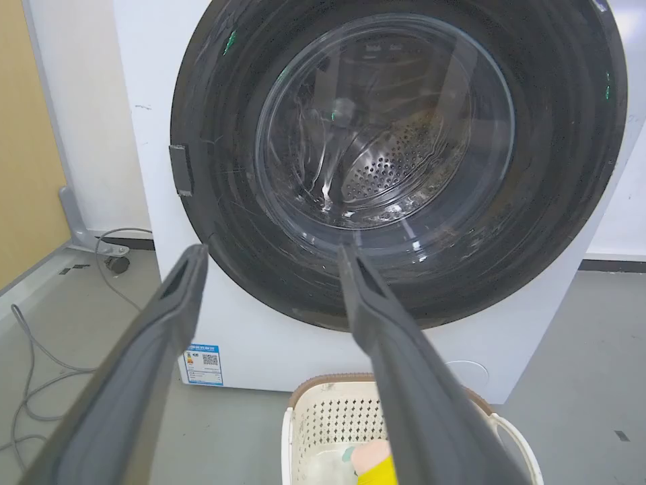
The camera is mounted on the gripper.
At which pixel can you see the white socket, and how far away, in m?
This image doesn't seem to have a white socket in it.
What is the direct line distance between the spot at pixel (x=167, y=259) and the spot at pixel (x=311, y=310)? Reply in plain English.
The estimated distance from the spot at pixel (x=311, y=310) to the spot at pixel (x=167, y=259) is 0.228 m.
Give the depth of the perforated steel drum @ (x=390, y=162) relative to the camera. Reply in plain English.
The z-distance from the camera to the perforated steel drum @ (x=390, y=162) is 0.460 m.
